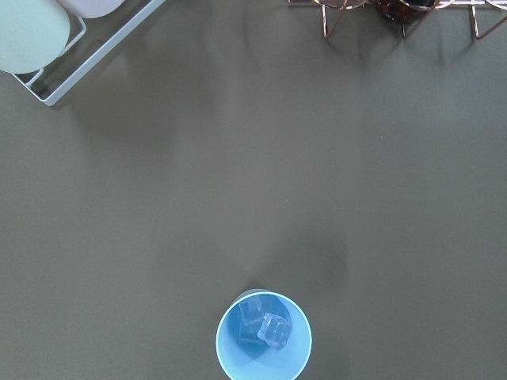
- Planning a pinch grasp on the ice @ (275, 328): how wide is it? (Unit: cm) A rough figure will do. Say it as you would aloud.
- three centimetres
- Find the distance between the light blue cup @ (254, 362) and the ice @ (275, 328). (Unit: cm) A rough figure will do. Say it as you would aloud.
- four centimetres
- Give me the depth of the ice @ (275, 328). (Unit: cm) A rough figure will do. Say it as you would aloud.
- thirty-five centimetres
